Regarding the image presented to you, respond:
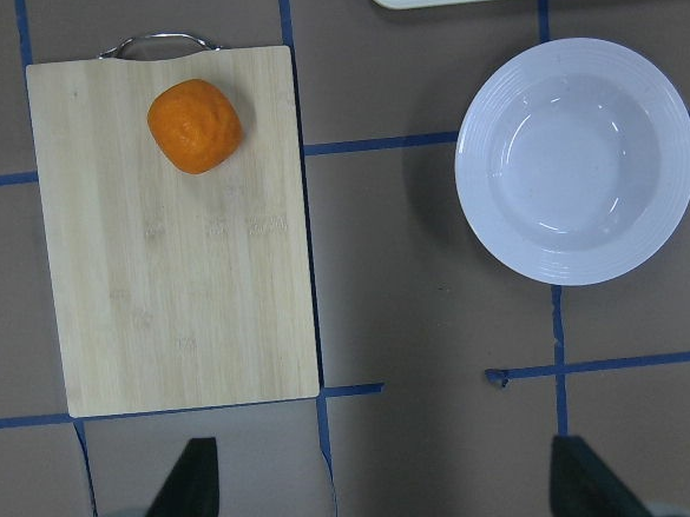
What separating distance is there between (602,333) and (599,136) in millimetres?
194

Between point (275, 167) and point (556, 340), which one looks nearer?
point (275, 167)

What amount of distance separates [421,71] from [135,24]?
0.268 m

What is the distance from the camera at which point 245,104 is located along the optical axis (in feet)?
1.638

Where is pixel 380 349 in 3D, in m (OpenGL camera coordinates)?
(0.035, -0.089, -0.540)

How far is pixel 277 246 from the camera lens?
514mm

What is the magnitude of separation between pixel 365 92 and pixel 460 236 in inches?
6.49

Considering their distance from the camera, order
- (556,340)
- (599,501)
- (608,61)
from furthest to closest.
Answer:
(556,340) > (608,61) > (599,501)

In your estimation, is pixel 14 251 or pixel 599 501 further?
pixel 14 251

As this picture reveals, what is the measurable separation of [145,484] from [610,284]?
1.650 ft

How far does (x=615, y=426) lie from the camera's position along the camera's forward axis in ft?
1.833

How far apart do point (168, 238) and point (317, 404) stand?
8.54 inches

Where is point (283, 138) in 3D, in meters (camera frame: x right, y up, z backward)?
(-0.057, 0.111, -0.504)

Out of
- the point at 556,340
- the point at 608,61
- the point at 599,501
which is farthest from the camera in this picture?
the point at 556,340

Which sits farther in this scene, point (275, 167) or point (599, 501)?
point (275, 167)

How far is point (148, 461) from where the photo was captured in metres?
0.542

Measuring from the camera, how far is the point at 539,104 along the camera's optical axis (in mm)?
506

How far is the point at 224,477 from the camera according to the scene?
1.794 feet

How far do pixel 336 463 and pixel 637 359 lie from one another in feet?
1.047

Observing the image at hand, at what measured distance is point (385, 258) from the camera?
531mm

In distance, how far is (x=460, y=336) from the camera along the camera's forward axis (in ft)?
1.779

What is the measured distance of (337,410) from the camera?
1.785 ft

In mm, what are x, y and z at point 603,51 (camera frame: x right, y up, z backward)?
(230, 185, -490)
